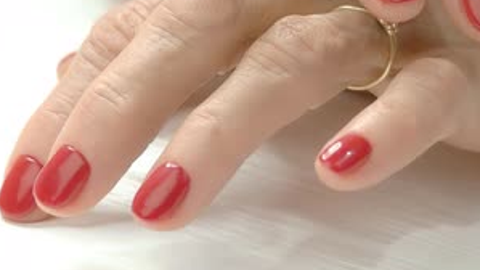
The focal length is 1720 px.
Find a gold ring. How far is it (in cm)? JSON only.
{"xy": [389, 55], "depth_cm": 37.1}
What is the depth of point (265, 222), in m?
0.359
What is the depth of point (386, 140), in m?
0.340
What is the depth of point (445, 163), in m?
0.384
